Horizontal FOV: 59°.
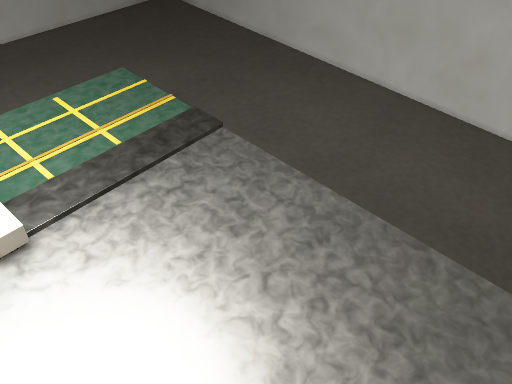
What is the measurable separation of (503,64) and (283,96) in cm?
154.8

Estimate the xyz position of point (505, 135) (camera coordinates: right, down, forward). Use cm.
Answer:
(182.0, -41.2, 327.0)

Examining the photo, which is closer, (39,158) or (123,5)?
(39,158)

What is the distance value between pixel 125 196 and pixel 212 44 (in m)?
2.86

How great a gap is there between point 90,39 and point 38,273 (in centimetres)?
326.4

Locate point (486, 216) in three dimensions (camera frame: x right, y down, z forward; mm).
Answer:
(1372, 146, 2668)

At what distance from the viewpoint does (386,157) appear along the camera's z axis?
3032mm

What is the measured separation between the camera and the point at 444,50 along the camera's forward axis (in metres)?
3.26

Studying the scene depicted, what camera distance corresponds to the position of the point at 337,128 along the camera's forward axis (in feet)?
10.67

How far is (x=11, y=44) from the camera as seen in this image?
3901mm

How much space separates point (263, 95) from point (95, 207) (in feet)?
7.24

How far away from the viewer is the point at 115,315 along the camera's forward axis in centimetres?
126.9

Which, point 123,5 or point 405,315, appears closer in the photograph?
point 405,315

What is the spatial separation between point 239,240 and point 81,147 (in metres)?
0.79

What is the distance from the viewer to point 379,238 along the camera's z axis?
60.75 inches

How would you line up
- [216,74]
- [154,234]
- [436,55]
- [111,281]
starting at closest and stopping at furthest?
1. [111,281]
2. [154,234]
3. [436,55]
4. [216,74]

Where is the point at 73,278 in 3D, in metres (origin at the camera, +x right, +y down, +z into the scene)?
(-0.550, 0.261, 1.352)

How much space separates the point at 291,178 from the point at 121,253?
69.5 centimetres

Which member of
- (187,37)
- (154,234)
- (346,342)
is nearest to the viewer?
(346,342)

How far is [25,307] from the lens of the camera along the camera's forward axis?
1.27 meters

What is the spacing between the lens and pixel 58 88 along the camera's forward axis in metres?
3.42

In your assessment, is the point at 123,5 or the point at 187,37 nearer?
the point at 187,37

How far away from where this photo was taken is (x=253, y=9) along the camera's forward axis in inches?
167.86
